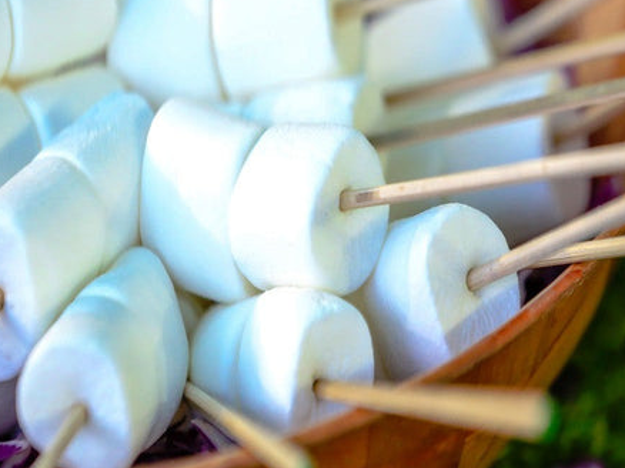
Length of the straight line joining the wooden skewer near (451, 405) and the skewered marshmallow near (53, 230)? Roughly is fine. ~8 centimetres
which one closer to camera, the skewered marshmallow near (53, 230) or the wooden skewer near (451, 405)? the wooden skewer
